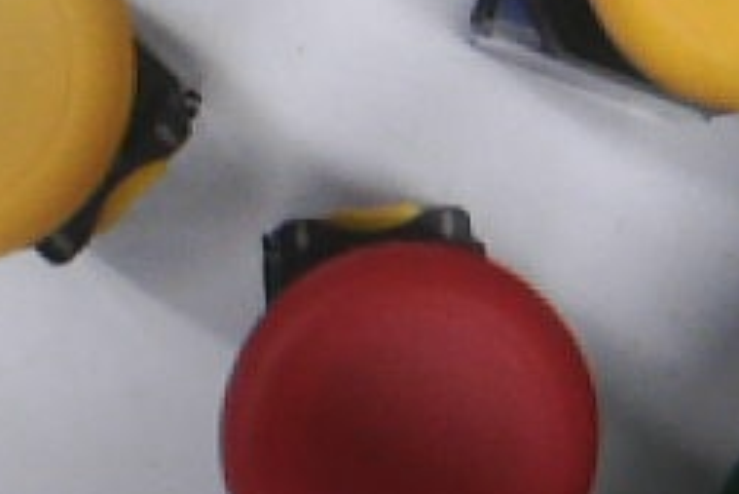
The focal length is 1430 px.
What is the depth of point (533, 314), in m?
0.14
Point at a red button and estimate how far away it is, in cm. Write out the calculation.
Pixel: (410, 401)
Edges: (223, 434), (597, 434)
Apparent size = 597 - 223 = 374 px
Physical size: about 3.8 cm
Depth = focal length * physical size / apparent size = 1430 * 3.8 / 374 = 14.5 cm
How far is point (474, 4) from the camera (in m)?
0.21
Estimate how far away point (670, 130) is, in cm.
21.9
